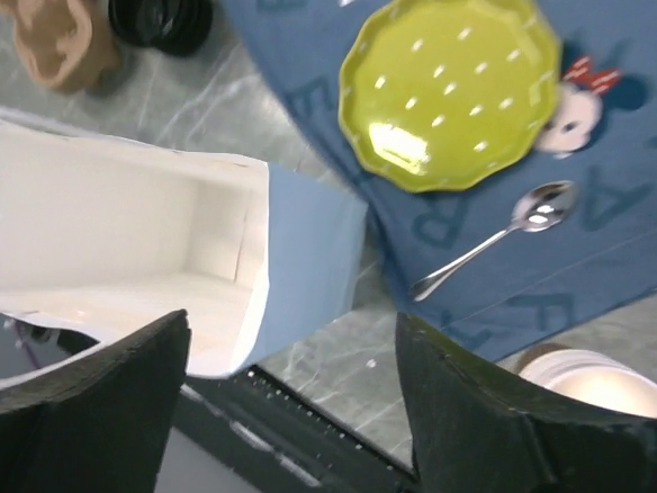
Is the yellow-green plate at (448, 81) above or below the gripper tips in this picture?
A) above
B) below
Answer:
A
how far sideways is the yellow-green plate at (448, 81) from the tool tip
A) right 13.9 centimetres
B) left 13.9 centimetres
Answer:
A
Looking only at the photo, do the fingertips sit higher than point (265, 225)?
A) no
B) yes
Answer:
A
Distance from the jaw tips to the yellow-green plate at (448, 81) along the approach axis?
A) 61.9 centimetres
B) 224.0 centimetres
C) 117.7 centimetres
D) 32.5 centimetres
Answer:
D
